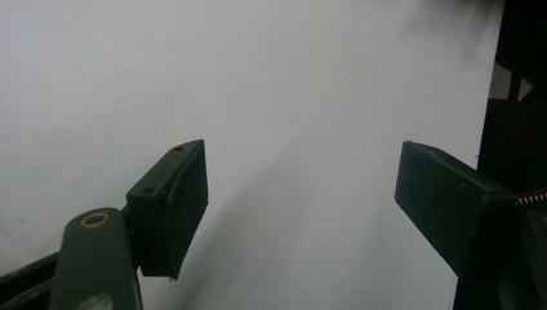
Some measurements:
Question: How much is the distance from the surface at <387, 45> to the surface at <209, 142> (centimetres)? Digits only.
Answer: 17

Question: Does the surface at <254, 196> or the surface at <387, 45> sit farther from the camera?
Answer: surface at <387, 45>

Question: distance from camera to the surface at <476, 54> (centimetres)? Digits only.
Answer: 25

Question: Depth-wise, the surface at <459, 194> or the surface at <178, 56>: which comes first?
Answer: surface at <459, 194>

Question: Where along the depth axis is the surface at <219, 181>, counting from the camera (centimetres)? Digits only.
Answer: 14

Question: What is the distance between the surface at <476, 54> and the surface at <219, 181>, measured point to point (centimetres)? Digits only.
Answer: 26

